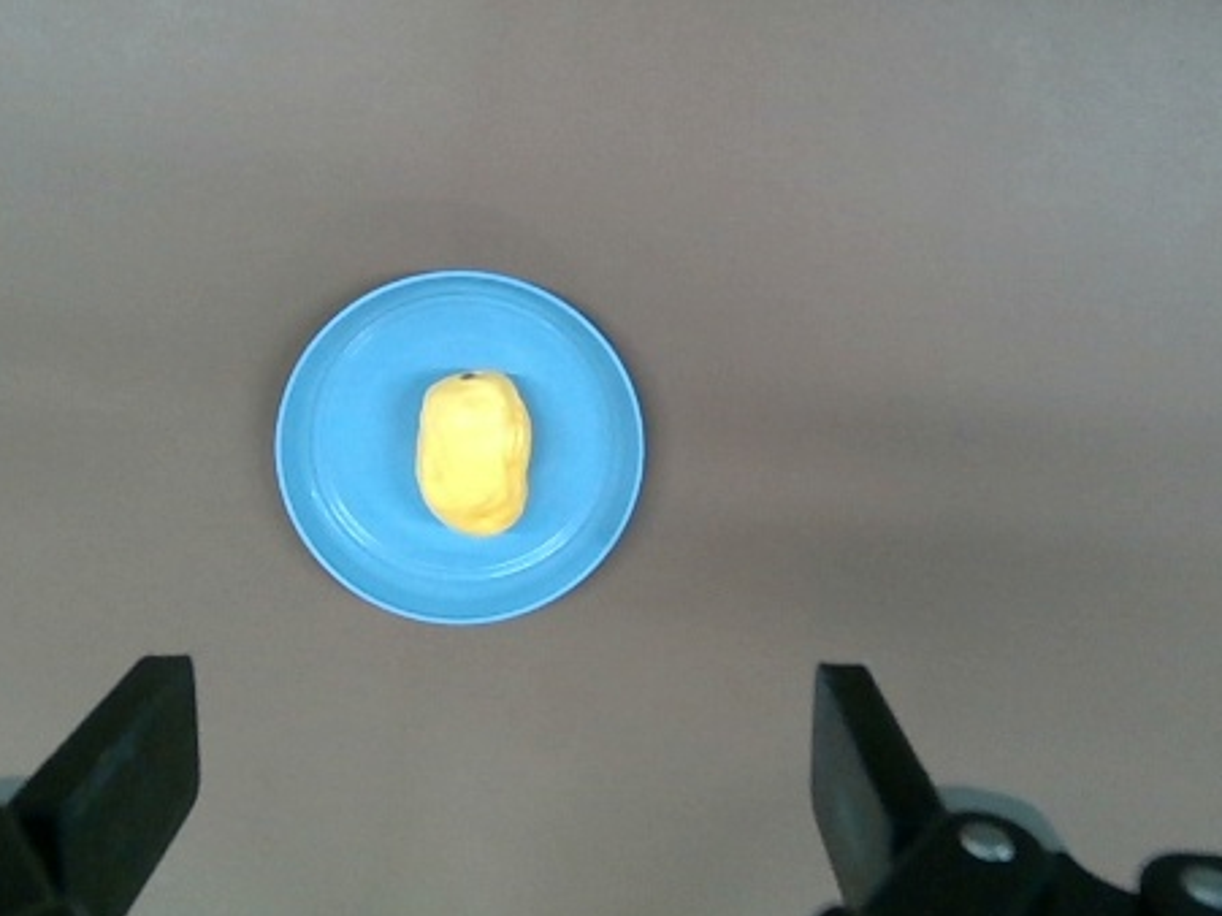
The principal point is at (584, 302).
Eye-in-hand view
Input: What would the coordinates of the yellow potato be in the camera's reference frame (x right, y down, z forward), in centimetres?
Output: (-5.7, 7.8, 53.9)
